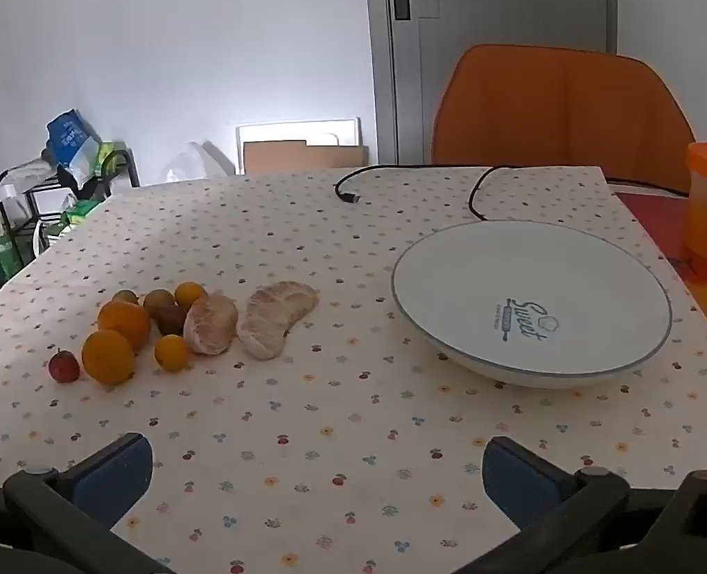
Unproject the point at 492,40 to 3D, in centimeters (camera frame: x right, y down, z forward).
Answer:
(48.5, -84.6, 159.1)

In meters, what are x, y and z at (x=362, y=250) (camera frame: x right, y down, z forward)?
(0.008, -0.034, 0.482)

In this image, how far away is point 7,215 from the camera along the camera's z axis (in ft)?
6.289

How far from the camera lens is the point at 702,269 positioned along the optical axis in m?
0.437

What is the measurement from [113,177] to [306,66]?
0.852m

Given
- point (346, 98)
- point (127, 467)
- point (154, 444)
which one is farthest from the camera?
point (346, 98)

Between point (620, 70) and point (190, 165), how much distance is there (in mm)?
1412

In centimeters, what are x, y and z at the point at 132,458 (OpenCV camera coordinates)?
(-5.1, 3.9, 10.7)

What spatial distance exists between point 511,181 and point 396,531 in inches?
19.03

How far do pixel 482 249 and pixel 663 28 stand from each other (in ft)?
4.333

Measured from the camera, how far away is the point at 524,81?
2.589 ft

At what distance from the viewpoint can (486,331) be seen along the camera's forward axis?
0.360 m

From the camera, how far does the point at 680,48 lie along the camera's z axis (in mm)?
1107

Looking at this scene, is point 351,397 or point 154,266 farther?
point 154,266

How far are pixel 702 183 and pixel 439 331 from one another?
0.333m

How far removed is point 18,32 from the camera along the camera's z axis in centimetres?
165.1

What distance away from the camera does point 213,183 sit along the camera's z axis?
0.686 meters

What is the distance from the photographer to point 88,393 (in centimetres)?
33.0

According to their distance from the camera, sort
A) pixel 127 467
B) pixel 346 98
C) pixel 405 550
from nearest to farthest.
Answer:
1. pixel 127 467
2. pixel 405 550
3. pixel 346 98

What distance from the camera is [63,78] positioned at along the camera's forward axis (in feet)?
5.796

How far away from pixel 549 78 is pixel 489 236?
0.529m

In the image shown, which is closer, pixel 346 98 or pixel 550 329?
pixel 550 329

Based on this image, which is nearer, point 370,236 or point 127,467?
point 127,467
